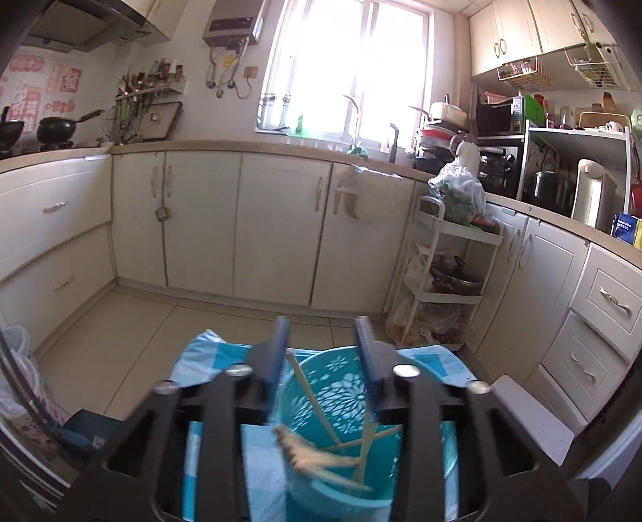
<question>Give me the depth of the surface at column 317, row 272. No need to be exact.</question>
<answer>110 cm</answer>
<question>Distance of the surface at column 234, row 269 from camera < 200 cm? Write 1 for yes and 0 for no.</question>
<answer>1</answer>
<question>Please identify which of the surface at column 177, row 75 and the surface at column 246, row 157 is nearest the camera.</question>
<answer>the surface at column 246, row 157</answer>
<question>Estimate how far from the lens the surface at column 194, row 308 is. No need to be exact.</question>
<answer>109 cm</answer>
<question>the depth at the surface at column 260, row 313? No need to be exact.</question>
<answer>117 cm</answer>
<question>What's the depth to the surface at column 161, row 99? No need to be exact.</question>
<answer>112 cm</answer>
